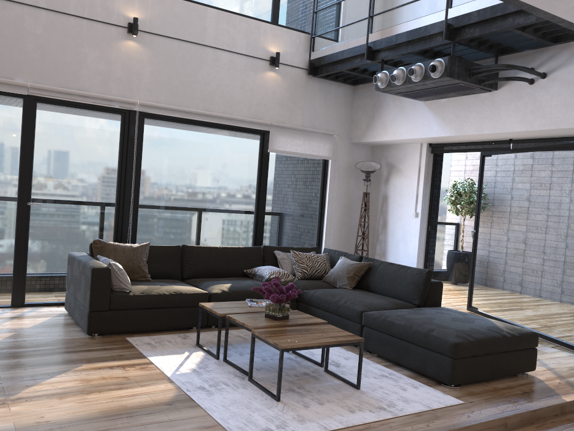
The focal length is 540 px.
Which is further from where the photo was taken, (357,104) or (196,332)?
(357,104)

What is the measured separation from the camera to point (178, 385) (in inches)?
138

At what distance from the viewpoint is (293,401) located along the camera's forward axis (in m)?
3.38

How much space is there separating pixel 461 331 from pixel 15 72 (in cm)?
453

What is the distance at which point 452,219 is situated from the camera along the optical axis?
405 inches

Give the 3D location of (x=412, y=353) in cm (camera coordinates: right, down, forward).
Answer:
(96, 105, 415)

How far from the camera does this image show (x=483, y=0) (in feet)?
19.8

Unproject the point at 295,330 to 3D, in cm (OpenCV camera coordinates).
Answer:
(6, 79, 375)

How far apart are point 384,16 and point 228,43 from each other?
69.4 inches

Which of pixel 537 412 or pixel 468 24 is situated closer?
pixel 537 412

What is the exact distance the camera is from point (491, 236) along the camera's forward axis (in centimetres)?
670

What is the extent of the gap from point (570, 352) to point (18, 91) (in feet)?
19.2

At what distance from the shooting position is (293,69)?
6702 mm

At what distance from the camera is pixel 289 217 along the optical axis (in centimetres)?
693

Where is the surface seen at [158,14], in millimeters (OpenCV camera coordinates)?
(-1355, -2125, 5762)

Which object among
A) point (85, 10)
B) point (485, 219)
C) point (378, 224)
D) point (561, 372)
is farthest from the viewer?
point (378, 224)

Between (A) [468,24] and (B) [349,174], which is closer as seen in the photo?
(A) [468,24]

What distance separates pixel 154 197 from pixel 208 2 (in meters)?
2.27

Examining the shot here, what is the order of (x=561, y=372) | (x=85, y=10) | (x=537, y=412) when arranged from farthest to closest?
(x=85, y=10), (x=561, y=372), (x=537, y=412)

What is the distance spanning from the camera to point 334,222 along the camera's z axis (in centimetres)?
721

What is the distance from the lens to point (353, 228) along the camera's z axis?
7385mm

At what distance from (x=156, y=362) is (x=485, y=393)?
2345 mm

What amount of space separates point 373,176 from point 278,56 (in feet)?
6.90
